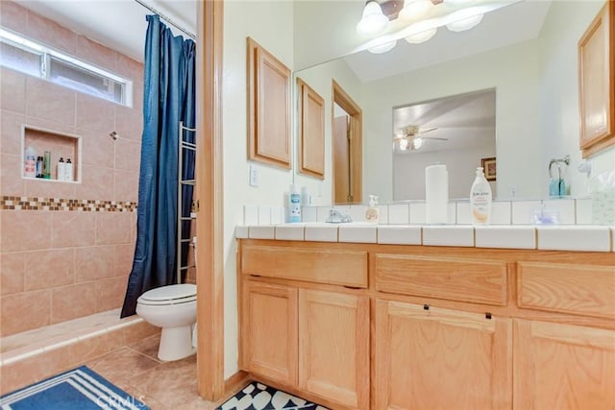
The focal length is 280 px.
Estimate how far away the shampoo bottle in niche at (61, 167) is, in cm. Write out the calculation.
Edge pixels: (61, 157), (60, 180)
Real size ≈ 18.2 cm
Apparent size = sqrt((61 - 60)^2 + (180 - 157)^2) = 23 px
Distance from the camera = focal length * real size / apparent size = 280 * 18.2 / 23 = 221.6 cm
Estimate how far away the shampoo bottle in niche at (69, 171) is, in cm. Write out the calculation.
Edge pixels: (69, 158), (69, 181)
Real size ≈ 18.4 cm
Apparent size = 181 - 158 = 23 px
Distance from the camera = focal length * real size / apparent size = 280 * 18.4 / 23 = 224.0 cm
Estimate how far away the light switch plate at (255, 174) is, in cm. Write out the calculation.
Edge pixels: (254, 165), (254, 186)
Real size ≈ 11.4 cm
Apparent size = 186 - 165 = 21 px
Distance from the camera = focal length * real size / apparent size = 280 * 11.4 / 21 = 152.0 cm
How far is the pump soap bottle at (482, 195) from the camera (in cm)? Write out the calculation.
Edge pixels: (480, 166), (480, 224)
Real size ≈ 25.2 cm
Apparent size = 224 - 166 = 58 px
Distance from the camera = focal length * real size / apparent size = 280 * 25.2 / 58 = 121.7 cm
